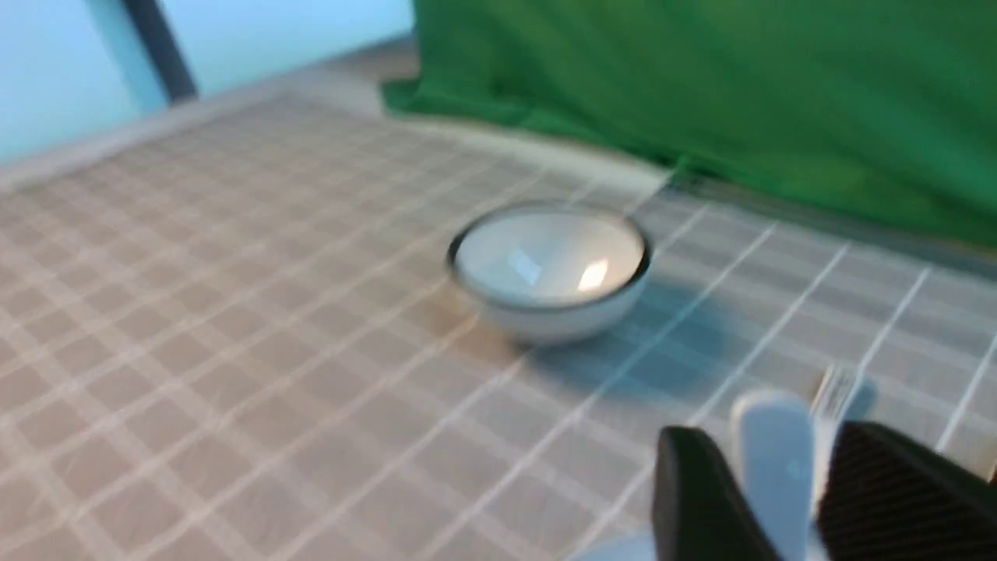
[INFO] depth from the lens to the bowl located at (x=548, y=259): 42 cm
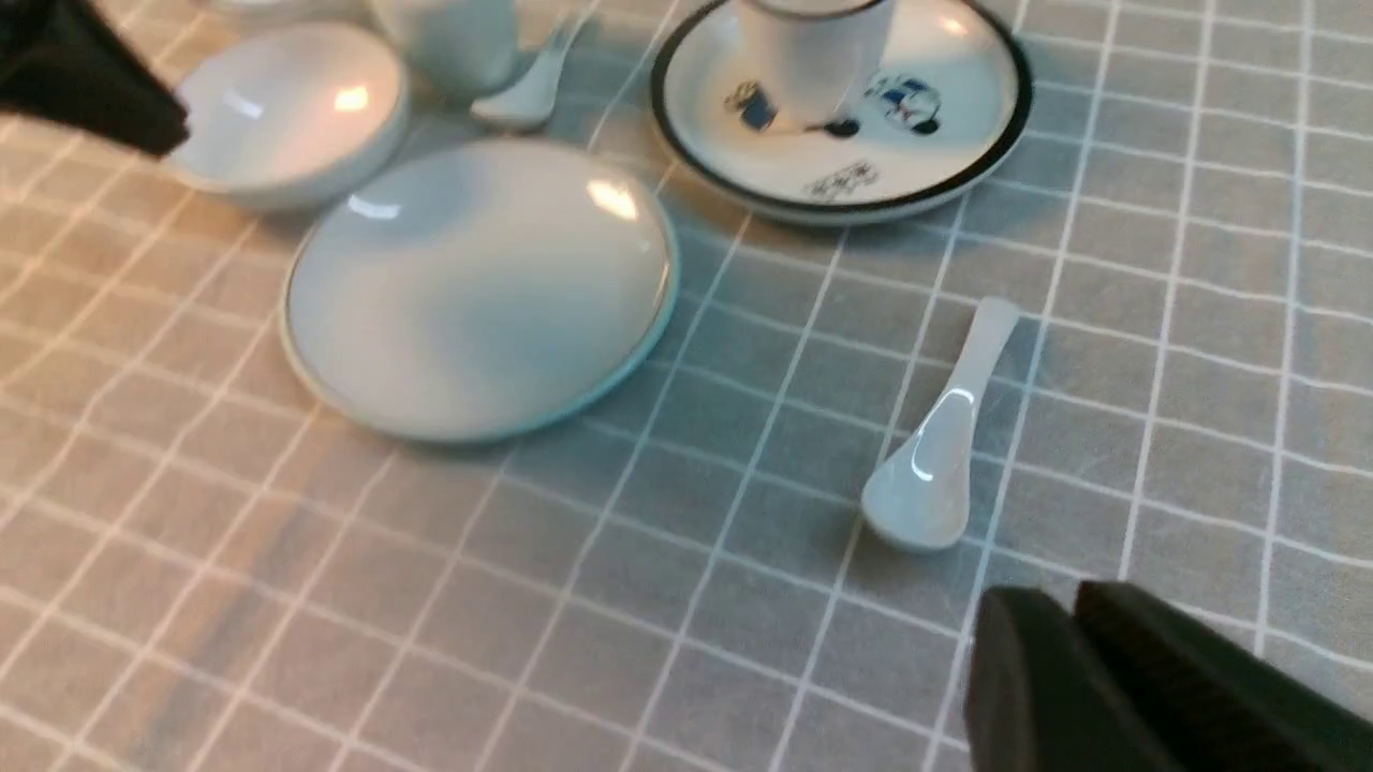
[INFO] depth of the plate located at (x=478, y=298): 45 cm
